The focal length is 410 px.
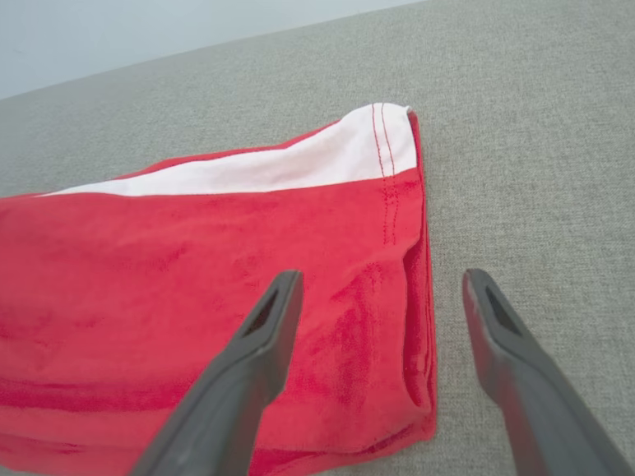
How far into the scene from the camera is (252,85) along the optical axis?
30.1 centimetres

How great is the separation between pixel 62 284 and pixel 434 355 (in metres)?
0.165

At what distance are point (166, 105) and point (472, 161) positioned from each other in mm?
238

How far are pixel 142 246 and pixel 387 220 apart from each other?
109 mm

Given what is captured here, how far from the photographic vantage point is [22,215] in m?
0.217

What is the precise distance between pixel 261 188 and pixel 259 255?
3.5cm

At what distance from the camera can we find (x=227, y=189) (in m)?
0.201

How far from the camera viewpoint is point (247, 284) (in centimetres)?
17.3

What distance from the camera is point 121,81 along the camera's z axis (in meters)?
0.399

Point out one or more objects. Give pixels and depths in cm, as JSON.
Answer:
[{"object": "stitched leg hem", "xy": [411, 271], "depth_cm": 15.2}]

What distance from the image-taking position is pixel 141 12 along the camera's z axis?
58.1cm

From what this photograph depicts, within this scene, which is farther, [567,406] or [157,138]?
[157,138]

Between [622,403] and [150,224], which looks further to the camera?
[150,224]

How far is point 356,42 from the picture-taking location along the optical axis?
0.991 ft

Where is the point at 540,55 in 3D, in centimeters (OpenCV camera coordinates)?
(12.9, -10.8, 21.5)

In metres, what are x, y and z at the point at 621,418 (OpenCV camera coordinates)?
(0.092, 0.055, 0.107)

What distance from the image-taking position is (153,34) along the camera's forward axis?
0.603m

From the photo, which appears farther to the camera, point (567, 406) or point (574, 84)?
point (574, 84)
